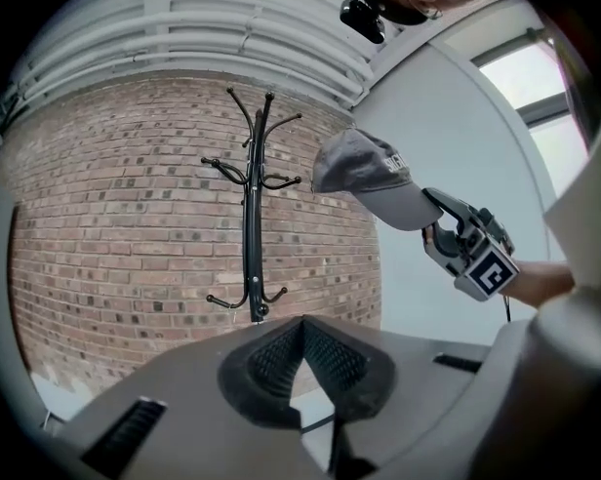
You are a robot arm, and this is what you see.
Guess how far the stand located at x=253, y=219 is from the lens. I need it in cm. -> 39.4
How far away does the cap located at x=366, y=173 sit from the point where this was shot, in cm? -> 20.5
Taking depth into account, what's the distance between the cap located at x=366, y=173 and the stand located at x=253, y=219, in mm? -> 301
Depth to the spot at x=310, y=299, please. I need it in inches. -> 29.7
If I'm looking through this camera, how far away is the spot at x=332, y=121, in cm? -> 111.0
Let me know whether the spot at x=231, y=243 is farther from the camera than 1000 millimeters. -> No.
